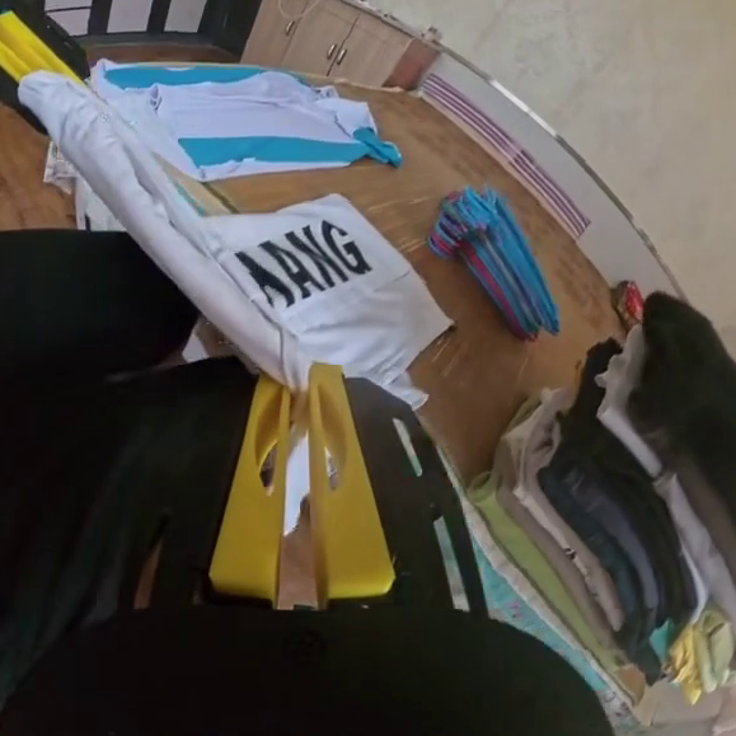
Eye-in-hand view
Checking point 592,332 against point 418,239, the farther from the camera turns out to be point 592,332.
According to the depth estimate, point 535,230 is 1.43 m from the camera.
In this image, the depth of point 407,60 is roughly 1.55 m.
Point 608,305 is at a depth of 1.61 m.
